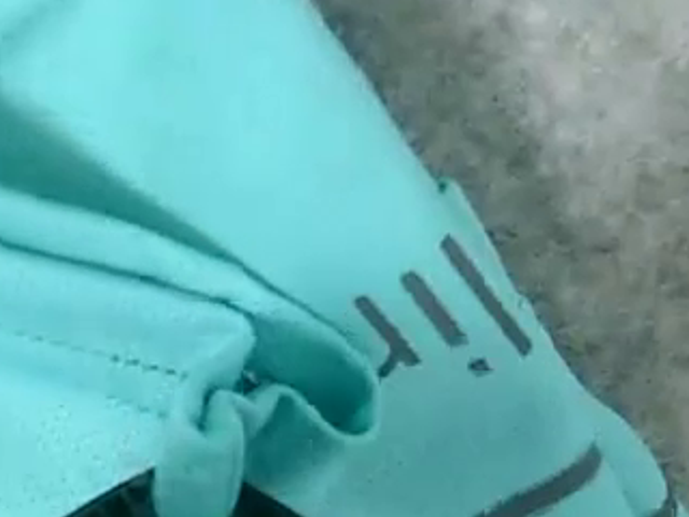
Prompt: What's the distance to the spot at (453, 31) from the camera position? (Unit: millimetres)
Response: ~130 millimetres.

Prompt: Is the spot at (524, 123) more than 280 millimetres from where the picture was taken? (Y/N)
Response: N.

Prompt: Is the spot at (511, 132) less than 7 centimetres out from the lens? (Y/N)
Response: N.

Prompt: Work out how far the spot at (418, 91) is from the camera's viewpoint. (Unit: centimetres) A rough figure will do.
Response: ~13 centimetres.

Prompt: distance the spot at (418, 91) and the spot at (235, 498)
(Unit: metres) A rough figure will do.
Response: ~0.06 metres.

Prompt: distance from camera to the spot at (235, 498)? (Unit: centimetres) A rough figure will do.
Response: ~12 centimetres.

